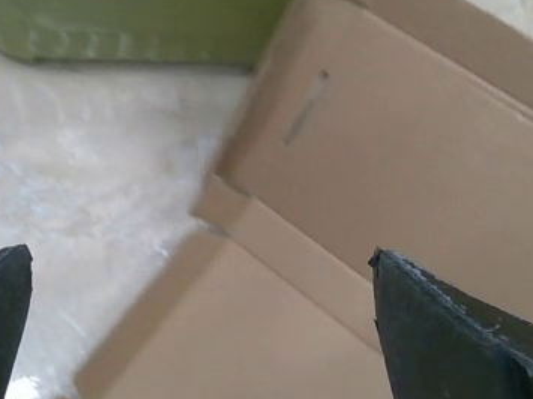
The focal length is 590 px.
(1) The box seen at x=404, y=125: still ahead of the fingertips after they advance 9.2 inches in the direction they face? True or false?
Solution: False.
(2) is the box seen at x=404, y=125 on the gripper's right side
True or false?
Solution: True.
